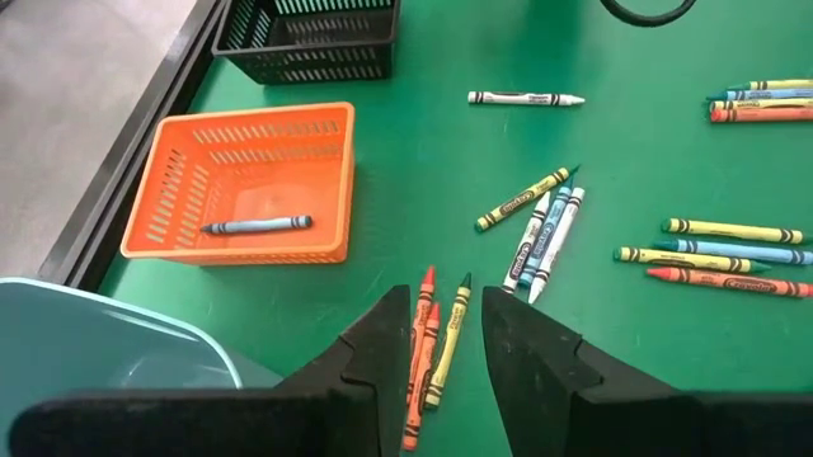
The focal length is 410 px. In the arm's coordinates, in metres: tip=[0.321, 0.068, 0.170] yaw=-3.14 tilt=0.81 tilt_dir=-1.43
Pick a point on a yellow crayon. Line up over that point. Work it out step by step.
Yellow crayon: at (449, 345)
Spot straight below the gripper: (465, 378)
Offset right in the image ≈ -0.010 m
Offset up in the image ≈ 0.020 m
Image right, in the arm's axes = (cos(yaw), sin(yaw)) = (cos(-3.14), sin(-3.14)) = (-1.000, -0.002)
Image up, in the arm's axes = (-sin(yaw), cos(yaw)) = (0.002, -1.000)
Move = offset right * image right + offset up * image up = -0.010 * (-1.000, -0.002) + 0.020 * (0.002, -1.000) = (0.010, -0.020) m
New position = tip + move = (0.321, 0.068) + (0.010, -0.020) = (0.331, 0.048) m
Distance to move = sqrt(0.010^2 + (-0.020)^2) = 0.022 m
Lined up already (within 0.02 m)? 0.022 >= 0.02, so no
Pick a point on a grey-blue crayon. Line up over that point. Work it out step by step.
Grey-blue crayon: at (257, 225)
Spot straight below the gripper: (465, 378)
Offset right in the image ≈ -0.154 m
Offset up in the image ≈ 0.114 m
Image right, in the arm's axes = (cos(yaw), sin(yaw)) = (cos(-3.14), sin(-3.14)) = (-1.000, -0.002)
Image up, in the arm's axes = (-sin(yaw), cos(yaw)) = (0.002, -1.000)
Move = offset right * image right + offset up * image up = -0.154 * (-1.000, -0.002) + 0.114 * (0.002, -1.000) = (0.154, -0.114) m
New position = tip + move = (0.321, 0.068) + (0.154, -0.114) = (0.475, -0.046) m
Distance to move = sqrt(0.154^2 + (-0.114)^2) = 0.192 m
Lined up already (within 0.02 m)? 0.192 >= 0.02, so no
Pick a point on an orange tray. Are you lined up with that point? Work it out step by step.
Orange tray: at (192, 166)
Spot straight below the gripper: (465, 378)
Offset right in the image ≈ -0.209 m
Offset up in the image ≈ 0.161 m
Image right, in the arm's axes = (cos(yaw), sin(yaw)) = (cos(-3.14), sin(-3.14)) = (-1.000, -0.002)
Image up, in the arm's axes = (-sin(yaw), cos(yaw)) = (0.002, -1.000)
Move = offset right * image right + offset up * image up = -0.209 * (-1.000, -0.002) + 0.161 * (0.002, -1.000) = (0.209, -0.161) m
New position = tip + move = (0.321, 0.068) + (0.209, -0.161) = (0.530, -0.093) m
Distance to move = sqrt(0.209^2 + (-0.161)^2) = 0.264 m
Lined up (within 0.02 m)? 0.264 >= 0.02, so no
